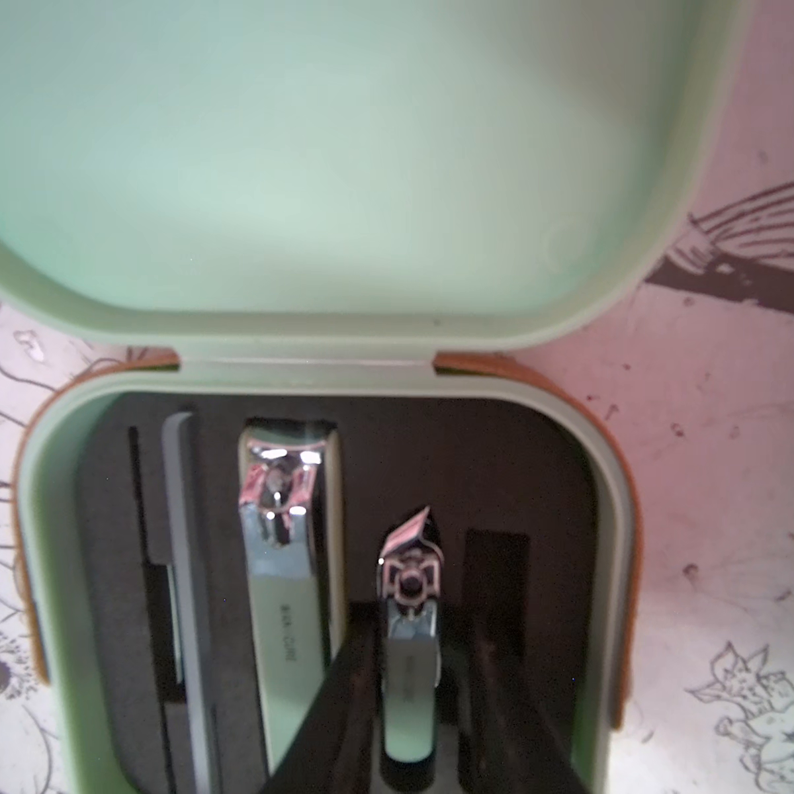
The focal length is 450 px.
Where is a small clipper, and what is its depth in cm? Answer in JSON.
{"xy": [409, 566], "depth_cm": 8.3}
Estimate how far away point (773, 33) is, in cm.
7.5
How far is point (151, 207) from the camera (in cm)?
6.3
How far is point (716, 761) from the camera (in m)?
0.102
